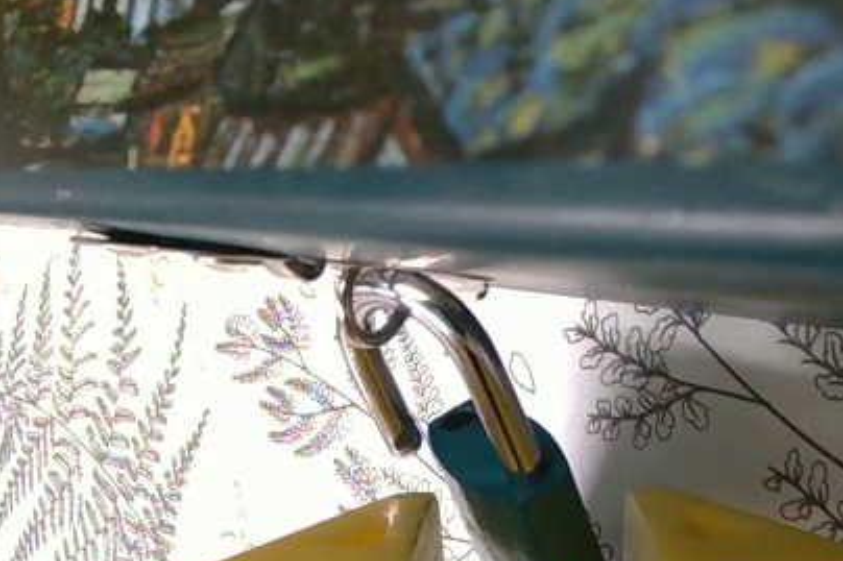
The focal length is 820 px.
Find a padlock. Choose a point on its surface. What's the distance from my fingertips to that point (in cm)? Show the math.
Where the fingertips would meet: pixel (533, 526), depth ≈ 9.3 cm
Padlock: pixel (510, 478), depth ≈ 8.0 cm
Ahead = object depth − fingertip depth = 8.0 − 9.3 = -1.3 cm
Right of the fingertips ≈ -0.3 cm
Down from the fingertips ≈ -1.0 cm
Distance = √(ahead² + right² + down²) = √((-1.3)² + (-0.3)² + (-1.0)²) = 1.7 cm
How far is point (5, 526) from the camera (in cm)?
23.1
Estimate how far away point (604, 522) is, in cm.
10.7
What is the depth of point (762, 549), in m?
0.07
